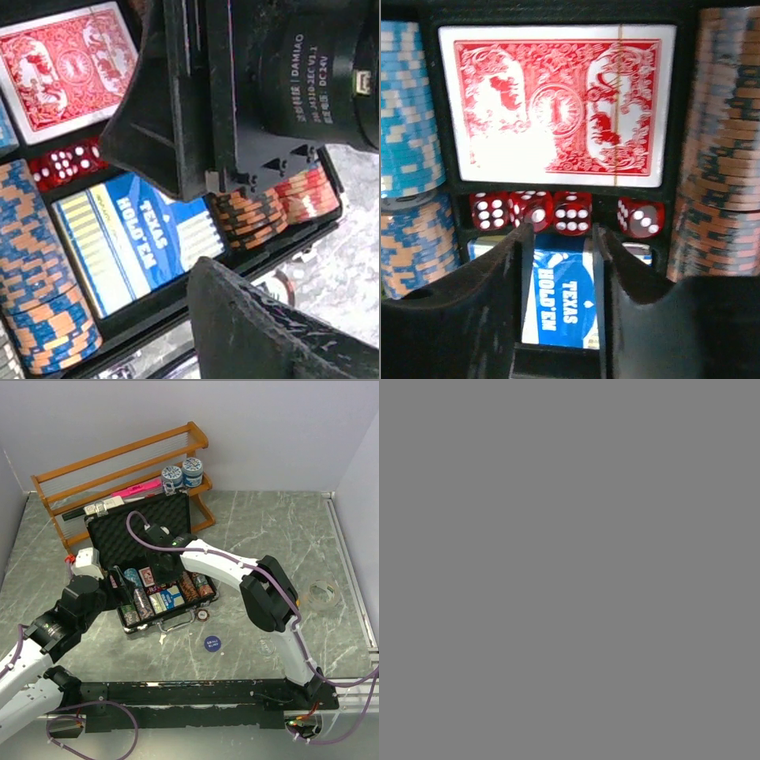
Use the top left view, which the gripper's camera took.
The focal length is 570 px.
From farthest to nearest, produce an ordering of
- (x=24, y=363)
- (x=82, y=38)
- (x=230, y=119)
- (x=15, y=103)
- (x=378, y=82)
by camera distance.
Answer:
(x=82, y=38), (x=15, y=103), (x=24, y=363), (x=230, y=119), (x=378, y=82)

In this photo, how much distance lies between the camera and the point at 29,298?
255 mm

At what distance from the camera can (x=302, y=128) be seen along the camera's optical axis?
212mm

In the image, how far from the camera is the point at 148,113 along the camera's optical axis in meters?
0.26

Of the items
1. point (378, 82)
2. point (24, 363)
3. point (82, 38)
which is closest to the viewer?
point (378, 82)

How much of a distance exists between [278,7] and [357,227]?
28.6cm

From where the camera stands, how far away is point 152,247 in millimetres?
318

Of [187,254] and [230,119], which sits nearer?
[230,119]

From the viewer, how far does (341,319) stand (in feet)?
1.42

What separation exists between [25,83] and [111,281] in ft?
0.38

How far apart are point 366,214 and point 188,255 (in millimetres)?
192

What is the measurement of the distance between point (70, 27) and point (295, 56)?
0.16 m

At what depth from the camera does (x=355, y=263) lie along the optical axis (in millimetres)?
452

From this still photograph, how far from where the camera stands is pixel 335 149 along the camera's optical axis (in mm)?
465

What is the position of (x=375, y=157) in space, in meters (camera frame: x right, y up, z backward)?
(0.141, 0.025, -0.489)

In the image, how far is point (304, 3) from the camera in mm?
200

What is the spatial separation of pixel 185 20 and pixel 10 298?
0.14 m

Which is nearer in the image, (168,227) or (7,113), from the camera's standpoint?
(7,113)

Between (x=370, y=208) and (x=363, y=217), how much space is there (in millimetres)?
11

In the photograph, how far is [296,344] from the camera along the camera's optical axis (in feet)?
0.30

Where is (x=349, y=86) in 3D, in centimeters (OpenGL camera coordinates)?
(4.7, 3.2, -19.0)

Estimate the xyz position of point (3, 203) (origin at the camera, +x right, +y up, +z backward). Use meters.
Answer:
(-0.086, -0.007, -0.253)

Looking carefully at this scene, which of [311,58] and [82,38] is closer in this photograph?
[311,58]
